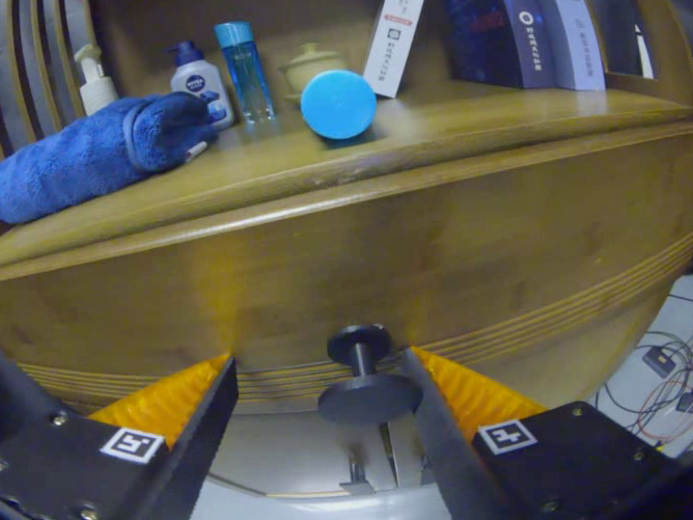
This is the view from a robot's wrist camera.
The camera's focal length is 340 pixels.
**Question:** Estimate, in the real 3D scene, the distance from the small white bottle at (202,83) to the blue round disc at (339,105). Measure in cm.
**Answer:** Somewhere around 28.4 cm.

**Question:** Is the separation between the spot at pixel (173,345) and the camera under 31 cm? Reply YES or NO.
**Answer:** YES.

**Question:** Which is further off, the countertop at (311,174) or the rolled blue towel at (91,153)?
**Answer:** The rolled blue towel, I'd say.

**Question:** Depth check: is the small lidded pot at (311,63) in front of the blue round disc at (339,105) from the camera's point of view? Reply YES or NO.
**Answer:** NO.

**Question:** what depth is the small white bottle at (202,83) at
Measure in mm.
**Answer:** I'd estimate 307 mm.

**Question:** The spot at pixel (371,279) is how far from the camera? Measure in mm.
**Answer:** Its depth is about 126 mm.

